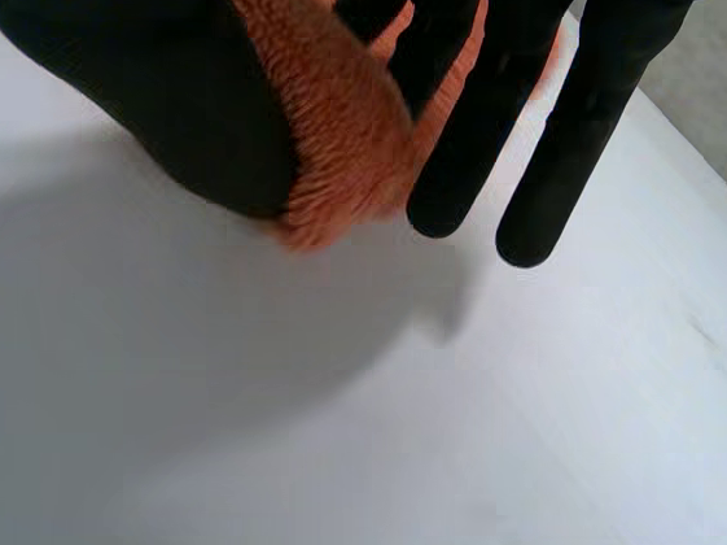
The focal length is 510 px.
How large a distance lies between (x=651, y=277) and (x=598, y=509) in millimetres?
153

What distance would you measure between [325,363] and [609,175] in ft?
0.848

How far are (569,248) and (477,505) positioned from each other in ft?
0.441

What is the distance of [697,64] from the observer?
1.727 feet

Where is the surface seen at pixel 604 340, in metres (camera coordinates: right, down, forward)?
(0.095, 0.027, 0.200)

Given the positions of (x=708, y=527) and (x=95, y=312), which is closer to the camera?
(x=95, y=312)

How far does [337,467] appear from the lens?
113 mm

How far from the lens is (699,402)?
21.6 centimetres

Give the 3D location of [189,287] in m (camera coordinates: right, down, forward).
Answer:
(-0.041, 0.004, 0.122)

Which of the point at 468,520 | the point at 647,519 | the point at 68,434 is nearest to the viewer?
the point at 68,434

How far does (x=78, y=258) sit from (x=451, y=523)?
104 millimetres

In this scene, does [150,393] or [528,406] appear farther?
[528,406]

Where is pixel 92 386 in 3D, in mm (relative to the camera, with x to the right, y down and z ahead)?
(-54, 23, 102)

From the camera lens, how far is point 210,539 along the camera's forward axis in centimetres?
9.9

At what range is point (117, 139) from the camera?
132mm

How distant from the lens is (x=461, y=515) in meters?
0.122

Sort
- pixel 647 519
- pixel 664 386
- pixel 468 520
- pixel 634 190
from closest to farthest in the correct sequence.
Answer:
pixel 468 520 → pixel 647 519 → pixel 664 386 → pixel 634 190

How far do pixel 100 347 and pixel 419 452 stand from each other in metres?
0.076

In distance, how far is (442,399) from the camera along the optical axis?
138 millimetres

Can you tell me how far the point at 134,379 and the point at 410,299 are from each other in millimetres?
79

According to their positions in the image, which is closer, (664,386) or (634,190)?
(664,386)

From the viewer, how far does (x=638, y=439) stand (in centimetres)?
17.7

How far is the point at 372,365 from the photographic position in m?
0.132
